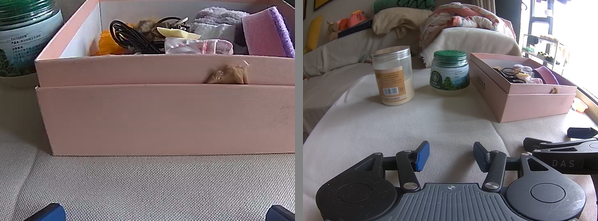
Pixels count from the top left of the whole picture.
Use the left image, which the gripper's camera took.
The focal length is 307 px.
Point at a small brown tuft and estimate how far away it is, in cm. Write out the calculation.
Position in the image: (228, 74)
Endpoints: (210, 74), (247, 74)
Span in the image = 247 − 210 = 37 px
Physical span ≈ 2.0 cm
Distance from the camera = focal length × physical span / span in the image = 307 × 2.0 / 37 = 16.6 cm
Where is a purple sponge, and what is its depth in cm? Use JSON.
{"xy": [270, 32], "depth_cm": 20.6}
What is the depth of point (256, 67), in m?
0.16
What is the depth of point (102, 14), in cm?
31.6
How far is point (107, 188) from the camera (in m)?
0.17
